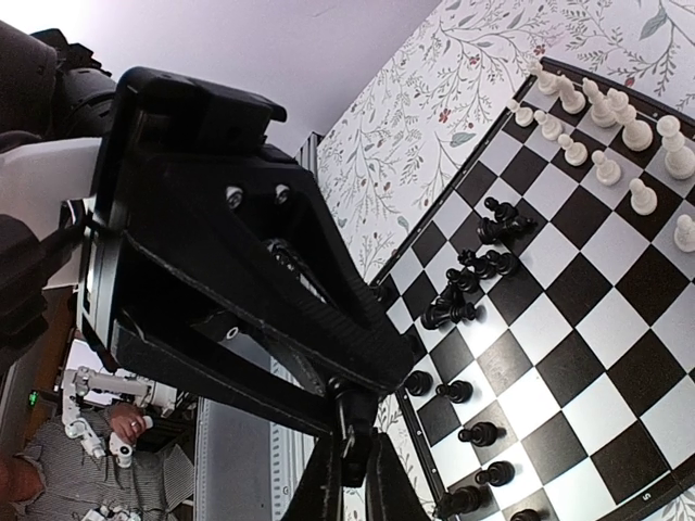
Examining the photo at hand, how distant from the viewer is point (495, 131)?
0.275 metres

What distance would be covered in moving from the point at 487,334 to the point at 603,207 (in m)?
0.109

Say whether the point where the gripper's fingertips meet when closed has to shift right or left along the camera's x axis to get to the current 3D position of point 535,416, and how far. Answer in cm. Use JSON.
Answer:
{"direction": "right", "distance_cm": 10.4}

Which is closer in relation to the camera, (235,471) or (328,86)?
(235,471)

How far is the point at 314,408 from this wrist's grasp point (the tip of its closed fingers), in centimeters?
1.6

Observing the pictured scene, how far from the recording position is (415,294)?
29.8 centimetres

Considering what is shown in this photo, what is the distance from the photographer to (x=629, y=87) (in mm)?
190

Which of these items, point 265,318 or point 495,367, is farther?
point 495,367

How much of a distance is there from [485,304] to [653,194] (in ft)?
0.422

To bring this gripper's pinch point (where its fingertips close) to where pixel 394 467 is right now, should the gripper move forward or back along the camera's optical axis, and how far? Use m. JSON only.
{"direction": "back", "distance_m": 0.020}

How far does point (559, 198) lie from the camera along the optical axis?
0.209m

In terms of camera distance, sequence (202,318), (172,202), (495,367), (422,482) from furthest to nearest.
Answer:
1. (422,482)
2. (495,367)
3. (202,318)
4. (172,202)

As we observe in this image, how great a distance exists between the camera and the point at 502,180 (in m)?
0.255

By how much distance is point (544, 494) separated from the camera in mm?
153

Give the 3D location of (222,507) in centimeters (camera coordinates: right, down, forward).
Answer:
(-22.5, 44.2, 52.8)

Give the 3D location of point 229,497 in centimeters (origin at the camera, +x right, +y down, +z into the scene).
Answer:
(-20.1, 40.3, 51.1)

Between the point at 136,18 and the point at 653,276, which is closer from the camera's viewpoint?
the point at 653,276

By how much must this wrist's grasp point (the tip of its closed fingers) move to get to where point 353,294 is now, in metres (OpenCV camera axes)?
(0.000, -0.042, 0.009)

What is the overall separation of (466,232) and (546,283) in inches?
3.33

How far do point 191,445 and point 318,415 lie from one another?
104.4 centimetres

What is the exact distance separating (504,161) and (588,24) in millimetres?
158

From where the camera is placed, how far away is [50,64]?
0.098 meters

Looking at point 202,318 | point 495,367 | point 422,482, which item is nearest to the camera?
point 202,318

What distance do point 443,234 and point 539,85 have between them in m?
0.144

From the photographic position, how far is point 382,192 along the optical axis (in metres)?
0.422

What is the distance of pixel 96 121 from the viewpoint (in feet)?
0.363

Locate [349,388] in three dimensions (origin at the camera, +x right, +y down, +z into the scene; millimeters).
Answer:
(0, 35, 95)
